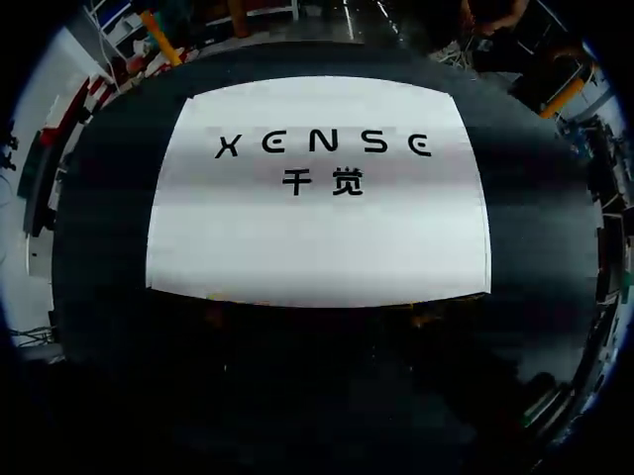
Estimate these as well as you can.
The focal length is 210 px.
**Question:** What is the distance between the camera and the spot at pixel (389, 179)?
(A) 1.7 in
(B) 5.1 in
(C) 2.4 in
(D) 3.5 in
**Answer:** D

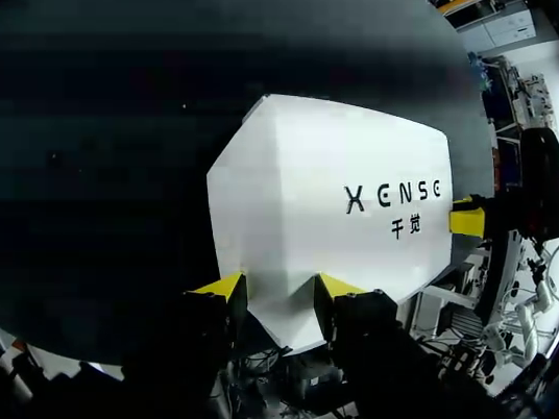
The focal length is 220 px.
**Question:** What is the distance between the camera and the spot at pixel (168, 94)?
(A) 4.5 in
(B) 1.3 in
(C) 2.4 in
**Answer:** A

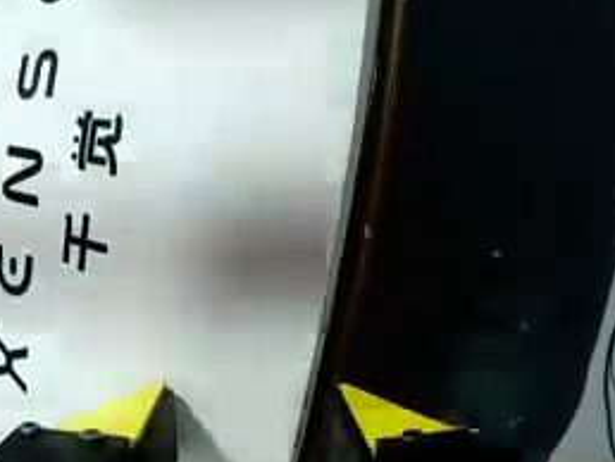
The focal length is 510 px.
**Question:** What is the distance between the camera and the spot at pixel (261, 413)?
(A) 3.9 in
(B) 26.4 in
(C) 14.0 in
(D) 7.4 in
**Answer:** A

